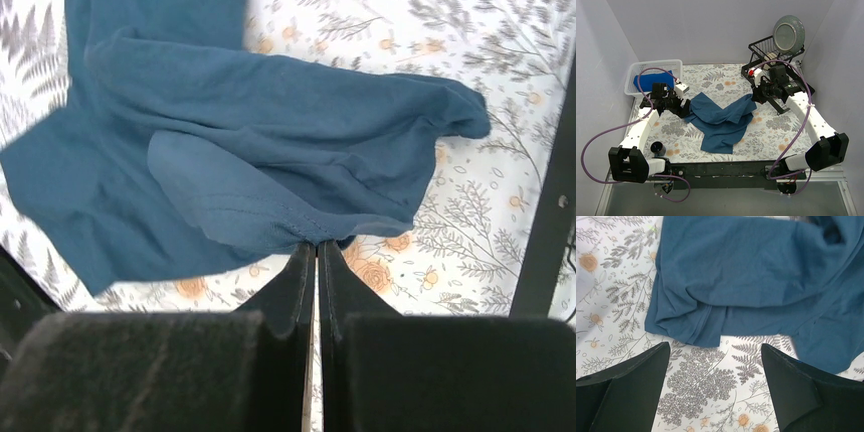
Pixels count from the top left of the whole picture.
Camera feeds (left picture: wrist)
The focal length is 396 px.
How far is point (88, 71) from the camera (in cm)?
36.9
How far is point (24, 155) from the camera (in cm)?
38.3
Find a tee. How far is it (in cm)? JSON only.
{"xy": [302, 140], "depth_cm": 32.2}
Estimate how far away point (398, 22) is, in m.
0.347
